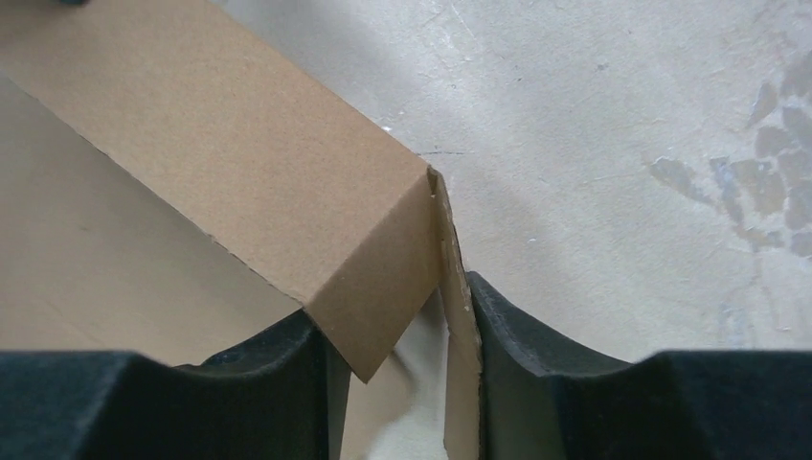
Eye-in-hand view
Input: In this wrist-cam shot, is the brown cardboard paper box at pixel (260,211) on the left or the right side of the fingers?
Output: left
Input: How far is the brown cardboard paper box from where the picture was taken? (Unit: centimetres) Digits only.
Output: 10.0
